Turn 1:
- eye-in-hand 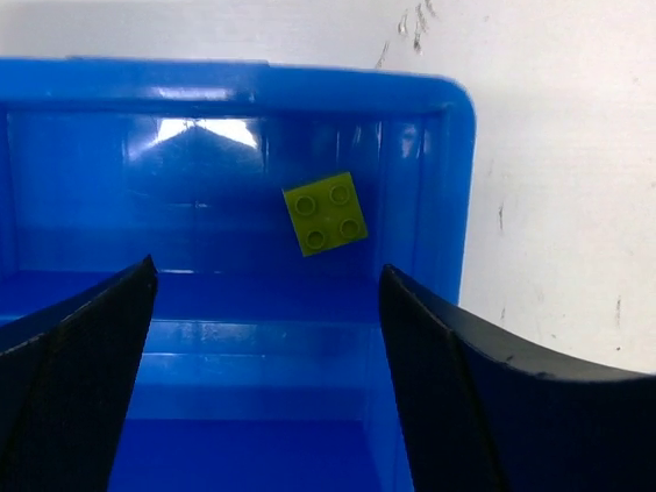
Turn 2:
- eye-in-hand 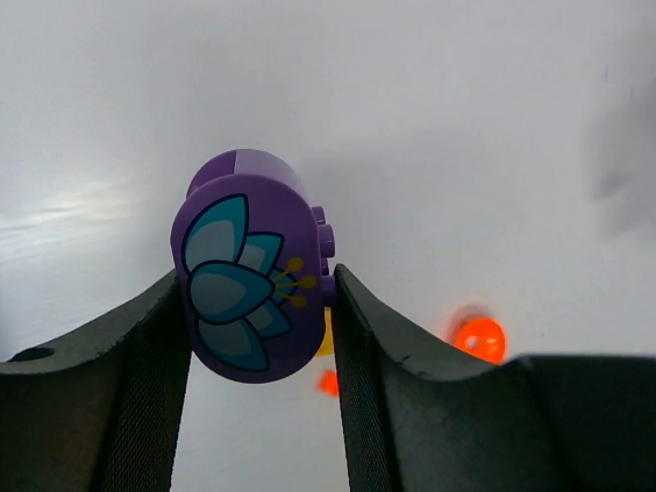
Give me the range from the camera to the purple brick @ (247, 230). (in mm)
120 mm
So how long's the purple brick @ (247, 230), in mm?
69 mm
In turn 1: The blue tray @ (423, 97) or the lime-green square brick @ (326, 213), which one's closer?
The blue tray
